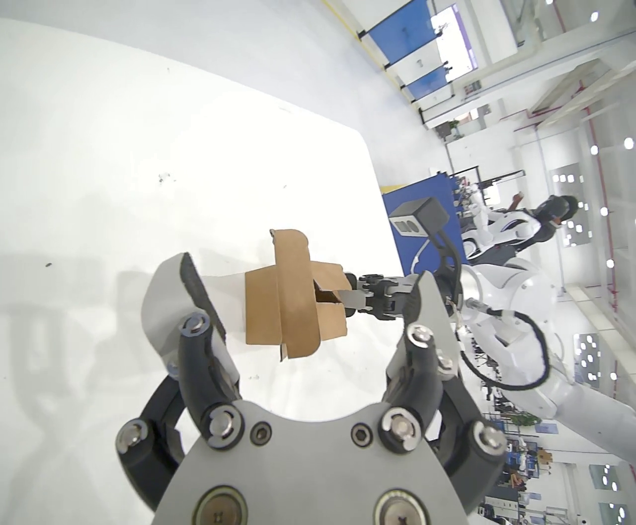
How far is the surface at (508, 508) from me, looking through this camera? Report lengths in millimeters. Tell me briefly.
Measured from the camera, the surface at (508, 508) is 4410mm away.

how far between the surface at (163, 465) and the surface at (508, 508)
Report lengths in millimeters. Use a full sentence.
The surface at (163, 465) and the surface at (508, 508) sit about 7994mm from each other.

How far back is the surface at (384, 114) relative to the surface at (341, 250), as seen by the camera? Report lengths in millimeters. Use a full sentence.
Measured from the camera, the surface at (384, 114) sits behind the surface at (341, 250) by 3125mm.

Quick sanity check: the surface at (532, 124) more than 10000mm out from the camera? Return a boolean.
false

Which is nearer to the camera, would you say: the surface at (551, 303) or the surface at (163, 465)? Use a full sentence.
Between the surface at (551, 303) and the surface at (163, 465), the one that comes first in depth is the surface at (163, 465).

